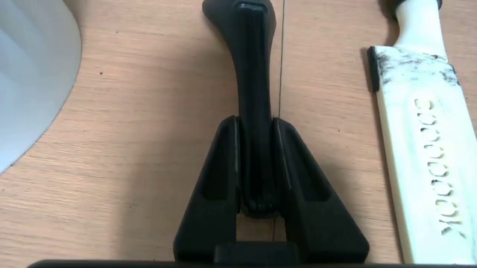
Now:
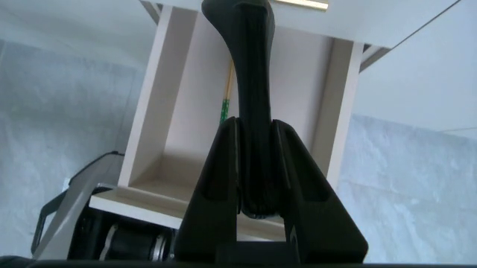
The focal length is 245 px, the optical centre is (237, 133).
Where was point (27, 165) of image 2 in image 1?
out of view
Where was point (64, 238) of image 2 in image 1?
out of view
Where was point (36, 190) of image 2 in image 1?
out of view
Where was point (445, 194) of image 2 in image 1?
out of view
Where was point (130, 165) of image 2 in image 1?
out of view
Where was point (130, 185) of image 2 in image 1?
out of view
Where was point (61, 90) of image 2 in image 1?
out of view
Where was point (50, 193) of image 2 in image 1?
out of view
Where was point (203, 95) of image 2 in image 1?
out of view
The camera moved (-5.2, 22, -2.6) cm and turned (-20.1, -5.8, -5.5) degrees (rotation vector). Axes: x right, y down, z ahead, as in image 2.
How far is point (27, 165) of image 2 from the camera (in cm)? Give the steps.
Match in image 1: out of view, so can't triangulate
Depth by eye ~ 95.6 cm
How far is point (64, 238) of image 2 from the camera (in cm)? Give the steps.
Match in image 1: out of view, so can't triangulate
Depth by eye ~ 65.6 cm
